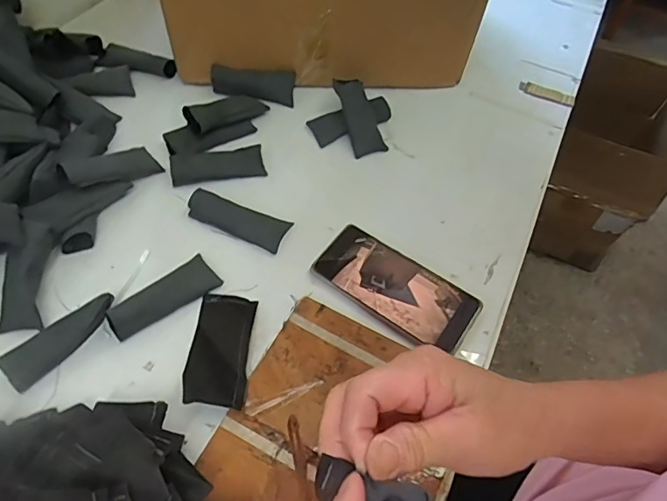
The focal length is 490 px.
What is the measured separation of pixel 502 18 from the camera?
88.2 centimetres

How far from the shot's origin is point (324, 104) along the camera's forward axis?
62.4cm

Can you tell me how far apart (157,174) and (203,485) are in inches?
13.68

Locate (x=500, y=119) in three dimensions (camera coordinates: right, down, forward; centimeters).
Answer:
(22.1, -17.4, 65.2)

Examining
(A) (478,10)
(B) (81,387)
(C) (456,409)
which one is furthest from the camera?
(A) (478,10)

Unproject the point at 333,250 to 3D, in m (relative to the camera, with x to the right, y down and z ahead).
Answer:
(0.000, 0.000, 0.513)

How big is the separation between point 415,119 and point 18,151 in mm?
451

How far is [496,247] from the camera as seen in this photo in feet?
1.75

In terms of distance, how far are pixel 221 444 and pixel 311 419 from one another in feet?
0.24

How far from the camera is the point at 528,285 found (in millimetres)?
1389

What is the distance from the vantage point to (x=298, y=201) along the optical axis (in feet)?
1.81

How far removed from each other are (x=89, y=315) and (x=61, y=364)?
4.7 cm

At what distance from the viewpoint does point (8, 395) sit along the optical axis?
1.338 ft

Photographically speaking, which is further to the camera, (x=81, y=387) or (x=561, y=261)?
(x=561, y=261)

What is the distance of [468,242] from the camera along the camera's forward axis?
541 mm

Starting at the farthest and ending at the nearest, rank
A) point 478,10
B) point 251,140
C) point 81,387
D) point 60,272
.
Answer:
point 478,10 → point 251,140 → point 60,272 → point 81,387

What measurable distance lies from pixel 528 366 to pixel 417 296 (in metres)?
0.93

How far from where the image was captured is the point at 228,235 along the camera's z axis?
517mm

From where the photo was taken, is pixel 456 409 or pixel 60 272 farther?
pixel 60 272

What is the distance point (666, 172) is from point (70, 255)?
121.8cm

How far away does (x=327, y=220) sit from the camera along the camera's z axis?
54.5cm

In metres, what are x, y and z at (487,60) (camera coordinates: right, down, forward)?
(0.223, -0.275, 0.713)

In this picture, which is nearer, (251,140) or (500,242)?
(500,242)
